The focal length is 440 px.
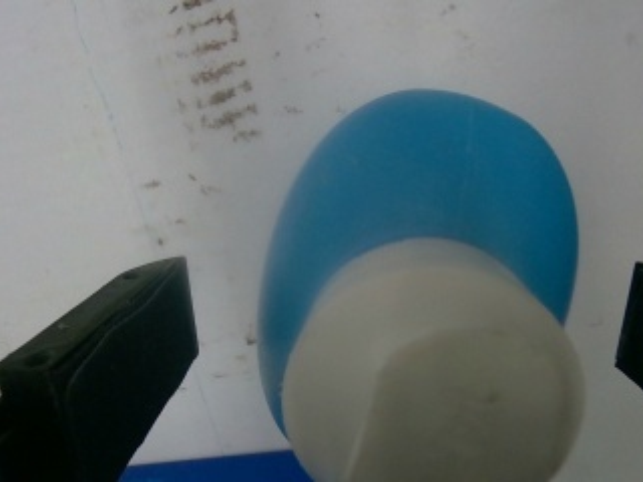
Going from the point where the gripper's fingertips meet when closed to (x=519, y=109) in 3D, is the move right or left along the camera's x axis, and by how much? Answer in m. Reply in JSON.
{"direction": "right", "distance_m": 0.078}

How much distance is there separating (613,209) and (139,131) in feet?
0.82

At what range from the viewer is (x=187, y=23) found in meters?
0.22

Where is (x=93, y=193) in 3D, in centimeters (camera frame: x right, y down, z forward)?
(-12.3, -2.6, 24.8)

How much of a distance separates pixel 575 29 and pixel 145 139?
8.64 inches

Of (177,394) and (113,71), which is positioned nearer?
(113,71)

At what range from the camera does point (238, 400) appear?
0.27 meters

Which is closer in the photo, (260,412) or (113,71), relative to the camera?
(113,71)

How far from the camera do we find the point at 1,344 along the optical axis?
0.28 m

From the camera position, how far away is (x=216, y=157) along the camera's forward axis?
234mm

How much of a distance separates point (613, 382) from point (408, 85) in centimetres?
20.5

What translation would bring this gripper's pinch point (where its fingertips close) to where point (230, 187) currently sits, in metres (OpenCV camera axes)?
(-0.068, -0.036, 0.125)

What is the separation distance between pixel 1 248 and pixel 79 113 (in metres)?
0.10

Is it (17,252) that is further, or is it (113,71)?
(17,252)

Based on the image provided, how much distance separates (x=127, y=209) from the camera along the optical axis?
0.814 feet

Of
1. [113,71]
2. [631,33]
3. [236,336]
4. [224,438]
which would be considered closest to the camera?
[631,33]

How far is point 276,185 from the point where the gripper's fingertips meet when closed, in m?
0.13

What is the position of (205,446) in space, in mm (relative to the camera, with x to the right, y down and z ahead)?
(-73, 132, 285)

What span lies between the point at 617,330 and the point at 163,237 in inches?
10.17

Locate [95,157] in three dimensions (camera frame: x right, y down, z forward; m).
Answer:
(-0.119, -0.044, 0.242)

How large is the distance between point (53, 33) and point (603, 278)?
0.31 metres

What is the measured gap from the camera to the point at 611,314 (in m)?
0.23

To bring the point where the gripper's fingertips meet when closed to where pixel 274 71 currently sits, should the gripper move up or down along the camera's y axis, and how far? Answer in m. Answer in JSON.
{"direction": "up", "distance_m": 0.091}

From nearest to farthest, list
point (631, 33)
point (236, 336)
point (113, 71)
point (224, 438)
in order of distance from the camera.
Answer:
point (631, 33) < point (113, 71) < point (236, 336) < point (224, 438)

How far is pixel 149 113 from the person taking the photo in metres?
0.23

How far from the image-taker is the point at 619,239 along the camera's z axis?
216 millimetres

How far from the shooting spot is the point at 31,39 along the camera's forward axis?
230mm
